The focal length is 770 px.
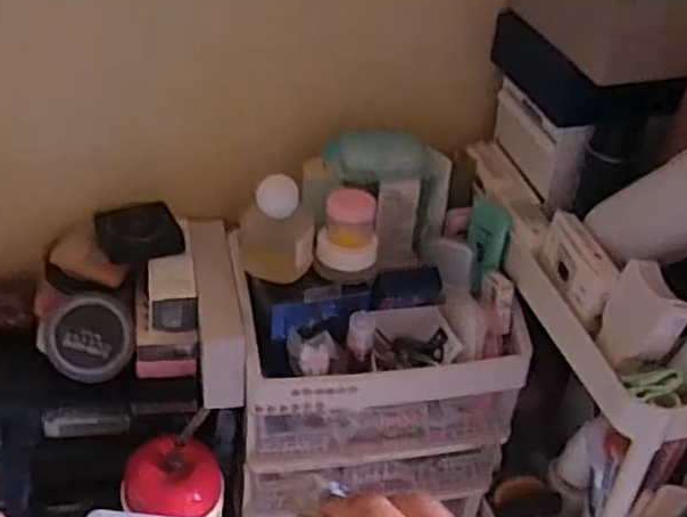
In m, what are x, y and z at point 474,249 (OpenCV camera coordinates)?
(0.110, -0.007, 0.653)

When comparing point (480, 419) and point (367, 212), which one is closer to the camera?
point (367, 212)

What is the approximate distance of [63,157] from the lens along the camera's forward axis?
694 mm

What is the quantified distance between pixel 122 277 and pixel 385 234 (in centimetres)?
22.4

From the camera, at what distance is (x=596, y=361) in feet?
1.711

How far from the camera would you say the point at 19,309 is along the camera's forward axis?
641 mm

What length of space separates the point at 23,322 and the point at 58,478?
0.507ft

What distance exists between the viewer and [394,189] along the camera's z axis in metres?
0.646

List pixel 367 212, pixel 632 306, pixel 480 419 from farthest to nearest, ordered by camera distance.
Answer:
pixel 480 419, pixel 367 212, pixel 632 306

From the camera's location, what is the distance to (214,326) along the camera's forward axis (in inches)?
23.23

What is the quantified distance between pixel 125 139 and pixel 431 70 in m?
0.281

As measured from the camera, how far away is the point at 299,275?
592 mm

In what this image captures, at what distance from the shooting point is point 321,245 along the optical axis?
59.4 centimetres

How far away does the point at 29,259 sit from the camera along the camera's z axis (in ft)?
2.308

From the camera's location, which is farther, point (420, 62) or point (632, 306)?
point (420, 62)

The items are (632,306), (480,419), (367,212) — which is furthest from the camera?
(480,419)

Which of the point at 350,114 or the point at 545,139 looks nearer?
the point at 545,139

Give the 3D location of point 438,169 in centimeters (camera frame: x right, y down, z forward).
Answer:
(7.9, -7.4, 65.0)

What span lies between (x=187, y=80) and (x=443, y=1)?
9.15 inches

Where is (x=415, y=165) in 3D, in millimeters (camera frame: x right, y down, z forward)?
(60, -77, 650)

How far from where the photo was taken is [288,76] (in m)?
0.693

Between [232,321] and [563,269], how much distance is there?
25.3cm

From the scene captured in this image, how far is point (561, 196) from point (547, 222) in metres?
0.024
